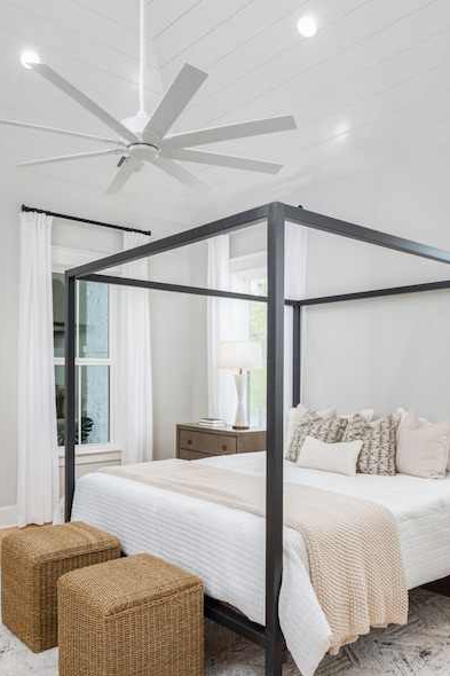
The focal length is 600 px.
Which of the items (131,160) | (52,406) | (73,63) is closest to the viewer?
(131,160)

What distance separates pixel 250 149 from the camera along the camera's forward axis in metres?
4.28

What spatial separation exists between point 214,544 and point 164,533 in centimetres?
35

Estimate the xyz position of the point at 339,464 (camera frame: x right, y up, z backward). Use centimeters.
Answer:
(64, -71, -330)

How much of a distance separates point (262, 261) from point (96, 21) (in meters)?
2.17

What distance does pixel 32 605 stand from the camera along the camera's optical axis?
2544 mm

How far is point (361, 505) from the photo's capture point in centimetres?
245

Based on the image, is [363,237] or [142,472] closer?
[363,237]

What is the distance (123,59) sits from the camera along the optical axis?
3.75 m

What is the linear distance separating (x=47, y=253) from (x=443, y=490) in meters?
3.37

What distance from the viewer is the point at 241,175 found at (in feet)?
15.6

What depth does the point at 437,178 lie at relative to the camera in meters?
3.72

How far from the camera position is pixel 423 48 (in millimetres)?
3114

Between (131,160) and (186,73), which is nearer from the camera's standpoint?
(186,73)

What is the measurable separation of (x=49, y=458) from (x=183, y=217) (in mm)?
2513

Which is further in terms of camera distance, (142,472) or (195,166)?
(195,166)

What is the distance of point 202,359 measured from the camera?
5640 millimetres

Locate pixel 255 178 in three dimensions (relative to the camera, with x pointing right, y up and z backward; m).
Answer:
(0.25, 1.27, -4.78)

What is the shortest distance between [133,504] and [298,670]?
1036 millimetres

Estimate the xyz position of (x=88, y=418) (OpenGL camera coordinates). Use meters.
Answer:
(-1.15, -0.68, -5.11)

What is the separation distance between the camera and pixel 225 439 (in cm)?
447

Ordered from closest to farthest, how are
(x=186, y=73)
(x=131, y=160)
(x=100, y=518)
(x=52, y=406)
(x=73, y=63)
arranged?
(x=186, y=73) → (x=131, y=160) → (x=100, y=518) → (x=73, y=63) → (x=52, y=406)

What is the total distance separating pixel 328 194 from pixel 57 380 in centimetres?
257
